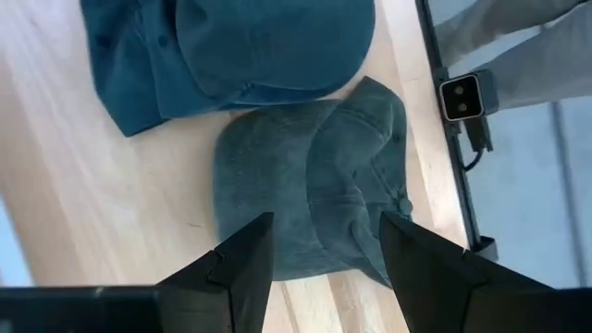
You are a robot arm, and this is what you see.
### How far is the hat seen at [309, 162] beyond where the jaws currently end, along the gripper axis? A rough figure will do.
11 centimeters

